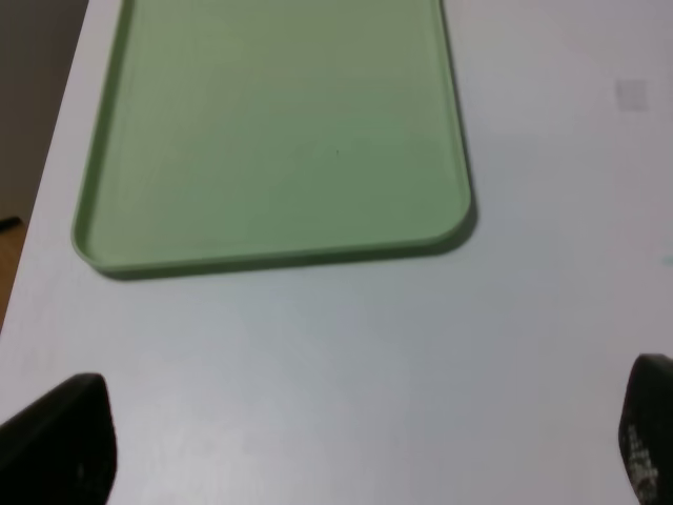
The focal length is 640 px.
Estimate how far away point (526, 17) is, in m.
0.496
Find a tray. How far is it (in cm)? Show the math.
Position in the image: (273, 137)
Edge pixels: (93, 139), (464, 139)
Size in the image = 464 - 93 = 371 px
Actual size ≈ 26.3 cm
Distance from the camera = focal length * actual size / size in the image = 640 * 26.3 / 371 = 45.4 cm
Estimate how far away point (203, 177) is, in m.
0.442
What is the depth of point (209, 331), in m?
0.385
